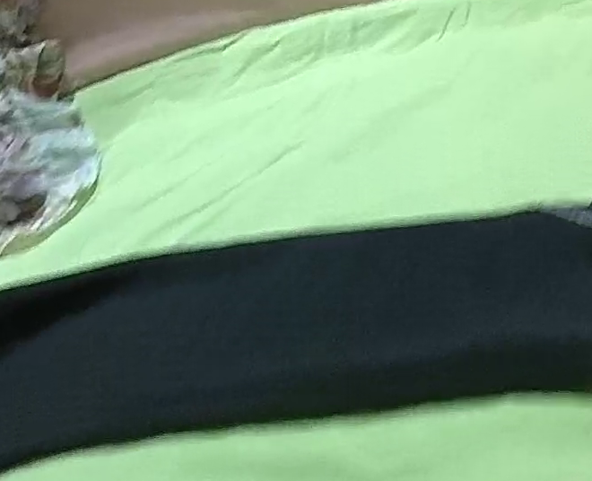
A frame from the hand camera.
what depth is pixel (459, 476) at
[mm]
Approx. 186 millimetres
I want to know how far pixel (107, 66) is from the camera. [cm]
Approx. 50.9 centimetres
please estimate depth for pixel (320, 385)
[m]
Approx. 0.224 metres
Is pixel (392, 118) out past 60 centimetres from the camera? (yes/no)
No
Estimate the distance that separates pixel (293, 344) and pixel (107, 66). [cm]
Approx. 39.1 centimetres
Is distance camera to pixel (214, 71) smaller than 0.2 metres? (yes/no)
No
